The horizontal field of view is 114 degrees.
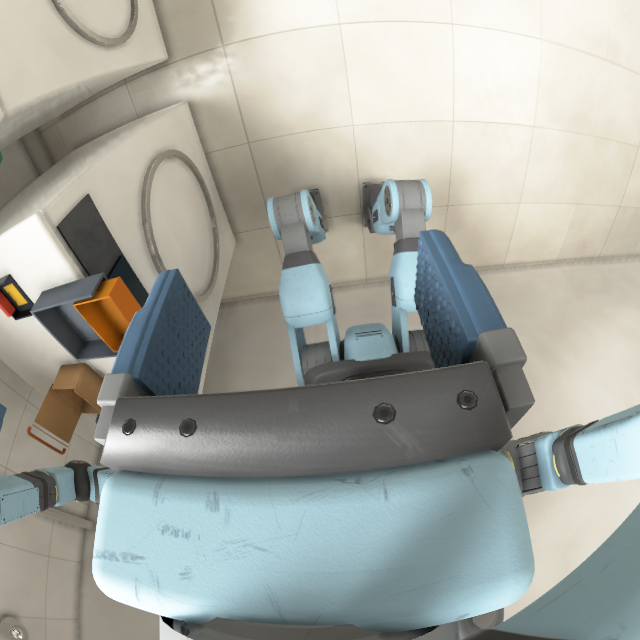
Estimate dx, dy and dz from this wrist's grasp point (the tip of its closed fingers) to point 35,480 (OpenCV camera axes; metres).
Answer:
(-0.511, 0.308, 0.237)

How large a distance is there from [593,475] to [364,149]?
50.48 inches

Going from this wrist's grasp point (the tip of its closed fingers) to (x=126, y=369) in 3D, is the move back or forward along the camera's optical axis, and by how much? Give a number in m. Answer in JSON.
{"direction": "back", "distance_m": 0.043}

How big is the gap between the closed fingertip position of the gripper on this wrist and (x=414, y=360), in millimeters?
690

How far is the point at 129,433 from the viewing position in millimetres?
65

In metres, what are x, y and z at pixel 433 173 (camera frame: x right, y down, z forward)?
(0.499, -0.645, 1.251)

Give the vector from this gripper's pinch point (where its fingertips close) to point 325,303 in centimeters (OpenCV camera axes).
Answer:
(2.2, -2.8, 70.8)

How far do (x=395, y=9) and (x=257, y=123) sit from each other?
695 millimetres

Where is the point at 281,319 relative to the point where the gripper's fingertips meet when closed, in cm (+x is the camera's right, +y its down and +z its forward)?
(-19.2, 1.3, 152.0)

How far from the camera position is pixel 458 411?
0.194 ft

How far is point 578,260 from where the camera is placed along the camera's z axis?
1614 millimetres

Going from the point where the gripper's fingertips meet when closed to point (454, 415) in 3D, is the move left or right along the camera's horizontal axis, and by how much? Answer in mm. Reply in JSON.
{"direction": "right", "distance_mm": 35}

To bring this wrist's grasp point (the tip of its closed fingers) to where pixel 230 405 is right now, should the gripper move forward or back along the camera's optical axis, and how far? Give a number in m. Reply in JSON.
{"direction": "back", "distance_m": 0.062}

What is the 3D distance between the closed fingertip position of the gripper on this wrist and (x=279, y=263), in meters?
1.520

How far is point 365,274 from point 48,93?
1.562 m

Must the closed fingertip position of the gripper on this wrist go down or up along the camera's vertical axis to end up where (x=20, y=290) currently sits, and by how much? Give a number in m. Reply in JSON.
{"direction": "up", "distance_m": 0.048}

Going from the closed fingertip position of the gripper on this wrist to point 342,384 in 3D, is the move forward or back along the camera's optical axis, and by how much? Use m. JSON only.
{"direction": "back", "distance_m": 0.062}

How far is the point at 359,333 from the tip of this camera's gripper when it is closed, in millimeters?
748

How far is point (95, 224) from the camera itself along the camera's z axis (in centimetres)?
52.1

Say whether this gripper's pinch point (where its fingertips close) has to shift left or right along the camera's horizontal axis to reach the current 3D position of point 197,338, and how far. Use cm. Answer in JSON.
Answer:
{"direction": "left", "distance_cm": 4.5}
